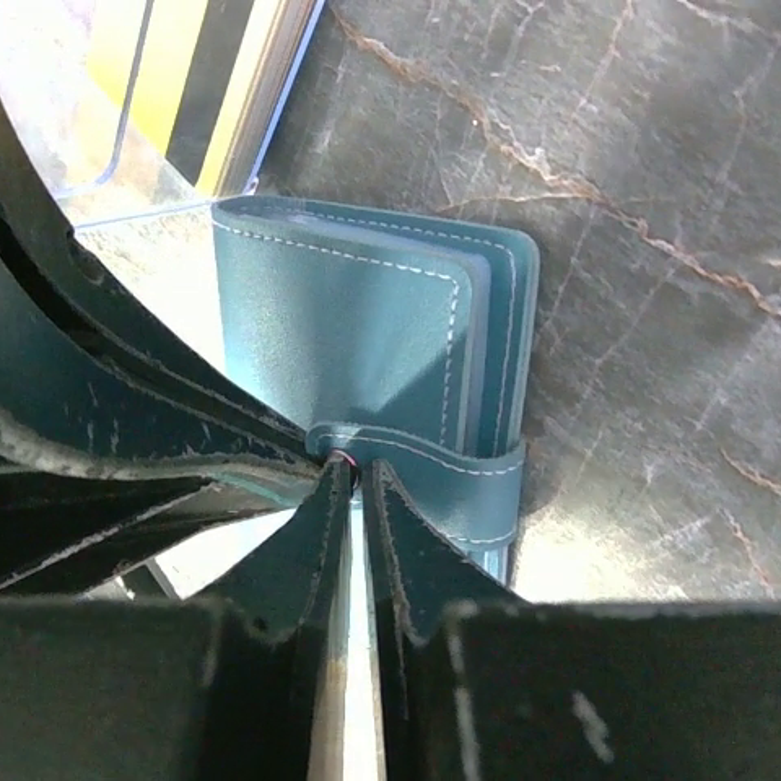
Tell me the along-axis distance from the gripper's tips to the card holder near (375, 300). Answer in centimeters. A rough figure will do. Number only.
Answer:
2
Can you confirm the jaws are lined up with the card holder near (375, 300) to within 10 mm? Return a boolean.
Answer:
False
